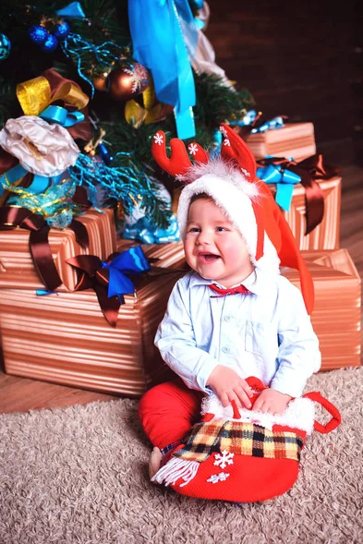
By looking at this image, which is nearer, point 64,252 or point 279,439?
point 279,439

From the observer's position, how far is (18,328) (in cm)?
147

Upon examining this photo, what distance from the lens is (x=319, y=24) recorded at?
315cm

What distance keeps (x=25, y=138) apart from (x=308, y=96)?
226cm

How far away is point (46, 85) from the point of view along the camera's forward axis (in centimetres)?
130

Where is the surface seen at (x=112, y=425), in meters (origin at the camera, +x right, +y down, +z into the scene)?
(-0.15, 0.32, 1.26)

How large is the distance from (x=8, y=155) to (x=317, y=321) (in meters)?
0.79

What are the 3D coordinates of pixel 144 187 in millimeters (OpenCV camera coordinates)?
(-90, -208, 1470)

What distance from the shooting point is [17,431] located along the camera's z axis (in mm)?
1253

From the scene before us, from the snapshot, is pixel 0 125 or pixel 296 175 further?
pixel 296 175

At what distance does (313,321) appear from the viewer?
138 cm

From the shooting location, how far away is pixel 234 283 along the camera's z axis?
1152mm

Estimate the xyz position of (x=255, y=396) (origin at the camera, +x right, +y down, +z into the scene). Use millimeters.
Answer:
(136, 230, 1108)

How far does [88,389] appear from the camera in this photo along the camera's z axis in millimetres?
1436

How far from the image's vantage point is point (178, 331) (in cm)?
118

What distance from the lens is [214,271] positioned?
1.12m

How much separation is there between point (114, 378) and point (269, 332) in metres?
0.43

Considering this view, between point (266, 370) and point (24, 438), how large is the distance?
51 centimetres

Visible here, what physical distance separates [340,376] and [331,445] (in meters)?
0.27

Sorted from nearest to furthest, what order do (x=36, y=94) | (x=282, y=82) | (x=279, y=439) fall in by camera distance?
(x=279, y=439) < (x=36, y=94) < (x=282, y=82)

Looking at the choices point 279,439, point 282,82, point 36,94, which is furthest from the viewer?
point 282,82

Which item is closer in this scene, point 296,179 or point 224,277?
point 224,277

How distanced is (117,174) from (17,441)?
63cm
